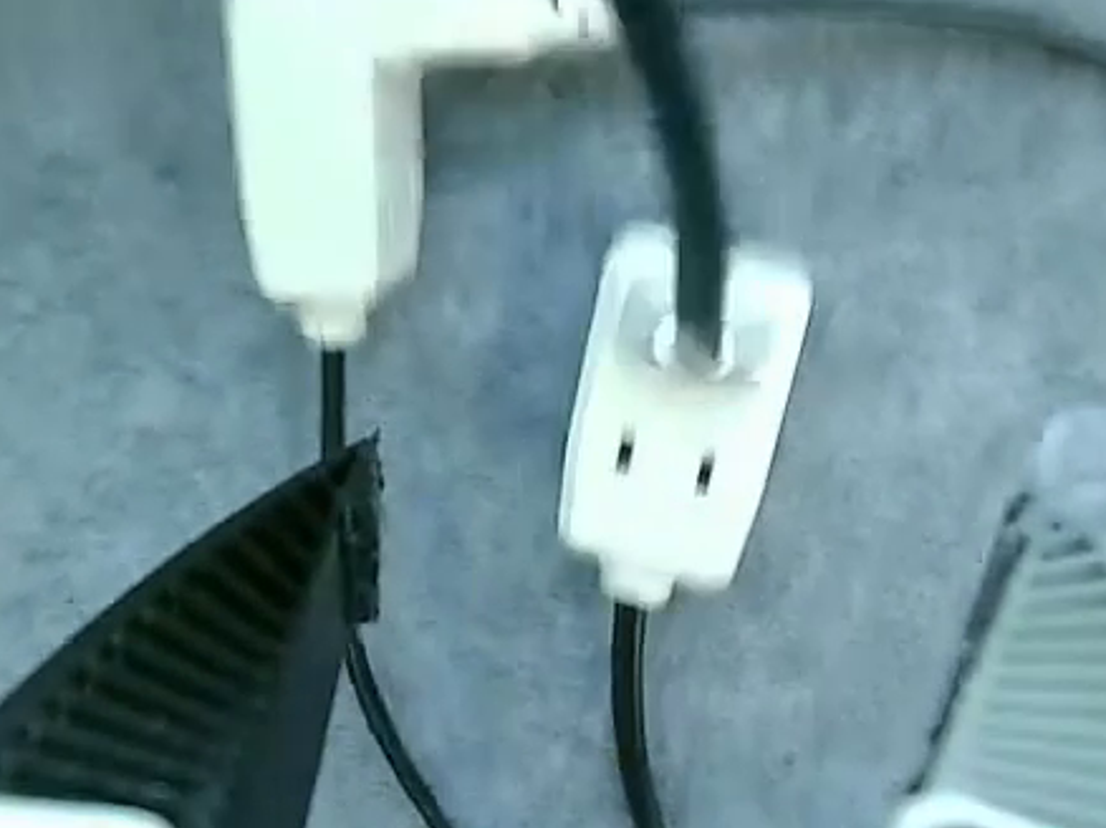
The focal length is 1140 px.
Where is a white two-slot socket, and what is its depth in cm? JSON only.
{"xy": [677, 410], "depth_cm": 16.8}
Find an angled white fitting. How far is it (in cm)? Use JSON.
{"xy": [324, 132], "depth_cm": 16.1}
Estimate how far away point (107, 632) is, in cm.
9.8
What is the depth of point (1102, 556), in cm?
10.5
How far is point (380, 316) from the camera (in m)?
0.196
